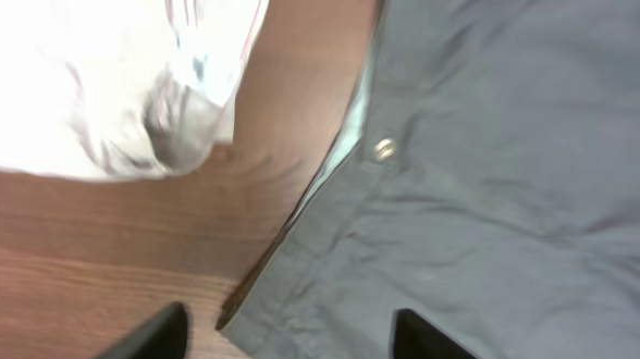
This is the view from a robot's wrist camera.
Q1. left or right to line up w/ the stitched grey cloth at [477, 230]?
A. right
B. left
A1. A

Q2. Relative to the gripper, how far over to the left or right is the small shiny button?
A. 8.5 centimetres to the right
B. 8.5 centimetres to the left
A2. A

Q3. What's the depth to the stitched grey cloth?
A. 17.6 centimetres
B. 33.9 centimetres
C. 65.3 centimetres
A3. B

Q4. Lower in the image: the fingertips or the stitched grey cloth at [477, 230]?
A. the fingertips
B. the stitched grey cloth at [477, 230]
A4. A

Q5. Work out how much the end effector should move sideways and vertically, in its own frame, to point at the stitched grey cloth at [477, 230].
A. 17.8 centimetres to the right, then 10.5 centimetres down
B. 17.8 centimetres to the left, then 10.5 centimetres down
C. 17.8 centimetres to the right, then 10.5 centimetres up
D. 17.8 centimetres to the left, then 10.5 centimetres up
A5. A

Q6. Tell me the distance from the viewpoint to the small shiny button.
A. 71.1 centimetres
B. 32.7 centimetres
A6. B

